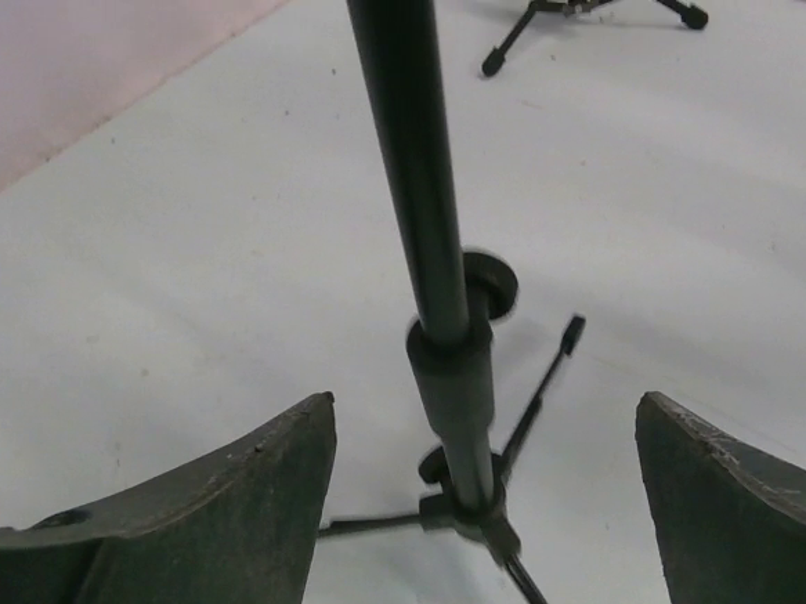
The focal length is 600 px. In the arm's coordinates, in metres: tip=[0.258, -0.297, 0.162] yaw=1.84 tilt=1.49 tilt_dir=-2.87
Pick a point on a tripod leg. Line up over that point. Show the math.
Tripod leg: pixel (494, 61)
Spot straight below the gripper: (486, 408)
Gap right in the picture ~ -0.008 m
Gap up in the picture ~ 0.400 m
Picture right, in the arm's axes = (cos(yaw), sin(yaw)) = (cos(1.84), sin(1.84)) = (-0.266, 0.964)
Picture up, in the arm's axes = (-sin(yaw), cos(yaw)) = (-0.964, -0.266)
Move = gap right * picture right + gap up * picture up = -0.008 * (-0.266, 0.964) + 0.400 * (-0.964, -0.266) = (-0.383, -0.114) m
Target = tip + move = (0.258, -0.297) + (-0.383, -0.114) = (-0.125, -0.411) m
Length of the move = sqrt((-0.383)**2 + (-0.114)**2) = 0.400 m
Lined up before the move (within 0.02 m)? 0.400 >= 0.02, so no
